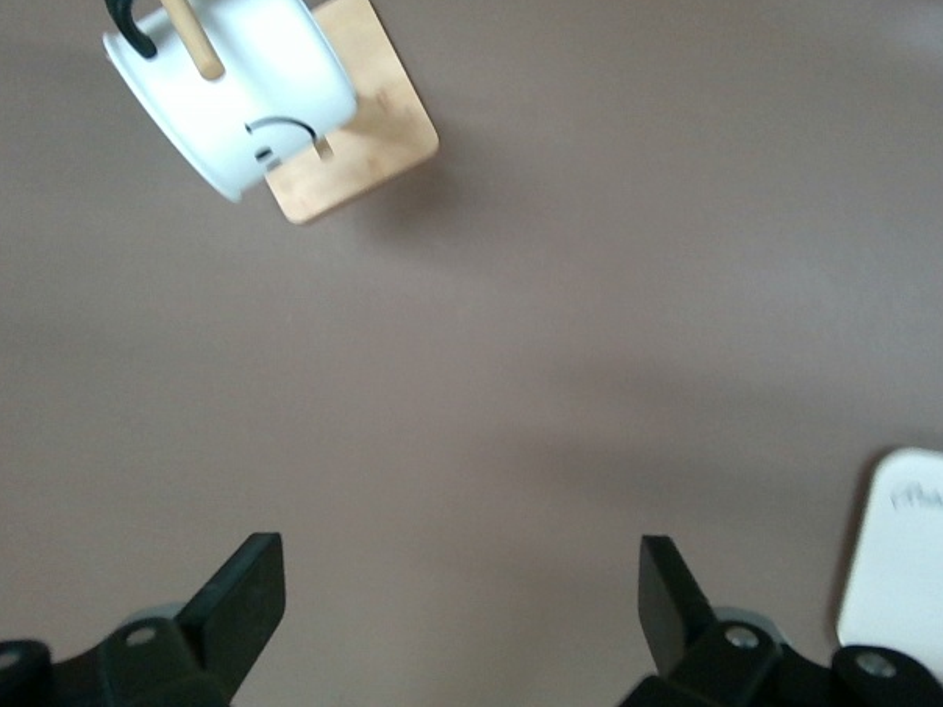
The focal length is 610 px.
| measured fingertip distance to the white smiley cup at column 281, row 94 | 0.24 meters. |
